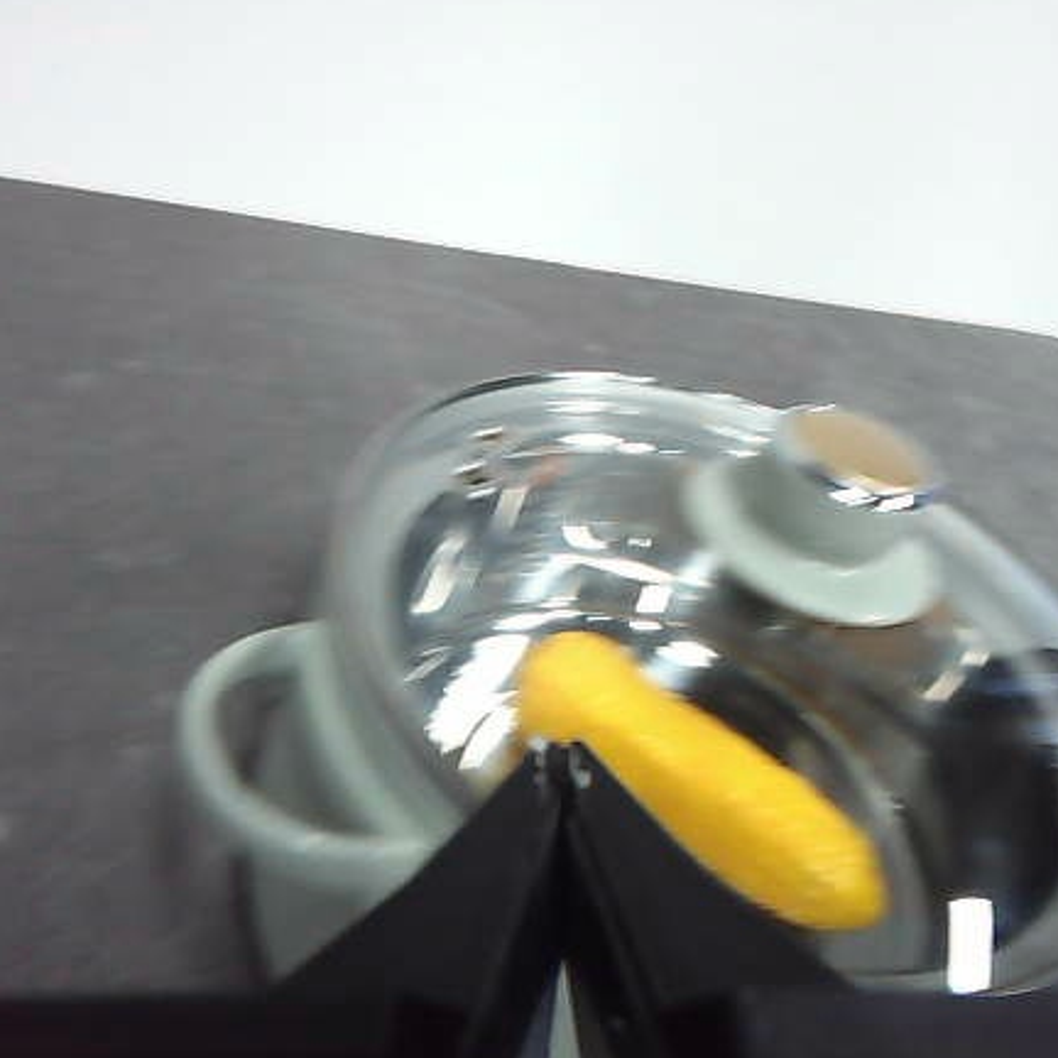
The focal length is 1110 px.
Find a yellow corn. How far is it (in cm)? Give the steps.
Location: (701, 782)
Opposite edges: (525, 658), (881, 914)
Span in pixels = sqrt((881 - 525)^2 + (914 - 658)^2) = 438 px
True span: about 13.1 cm
Distance from the camera = focal length * true span / span in pixels = 1110 * 13.1 / 438 = 33.2 cm
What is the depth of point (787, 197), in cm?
89.2
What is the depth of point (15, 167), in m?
0.696
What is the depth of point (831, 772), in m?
0.407
